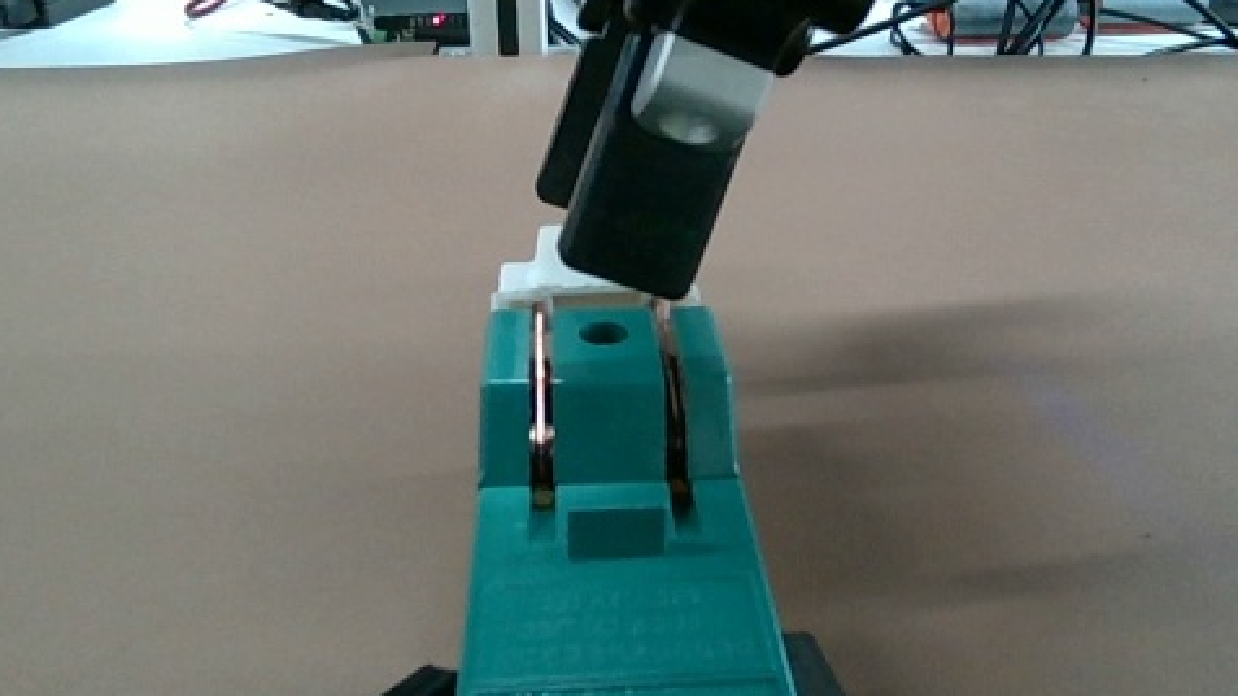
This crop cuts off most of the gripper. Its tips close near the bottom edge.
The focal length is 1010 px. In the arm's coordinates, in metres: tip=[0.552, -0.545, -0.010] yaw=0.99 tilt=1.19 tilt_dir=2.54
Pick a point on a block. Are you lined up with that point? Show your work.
Block: pixel (613, 606)
Spot straight below the gripper: (617, 685)
Error right in the image ≈ 0.000 m
Error up in the image ≈ -0.019 m, ignoring height (the point only appears above the landing spot because of the viewpoint)
Image right, in the arm's axes = (cos(yaw), sin(yaw)) = (cos(0.99), sin(0.99)) = (0.549, 0.836)
Image up, in the arm's axes = (-sin(yaw), cos(yaw)) = (-0.836, 0.549)
Move = error right × image right + error up × image up = 0.000 × (0.549, 0.836) + (-0.019) × (-0.836, 0.549) = (0.016, -0.010) m
Target = tip + move = (0.552, -0.545) + (0.016, -0.010) = (0.568, -0.555) m
Distance to move = √(0.016² + (-0.010)²) = 0.019 m
Lined up (within 0.02 m)? 0.019 < 0.02, so yes
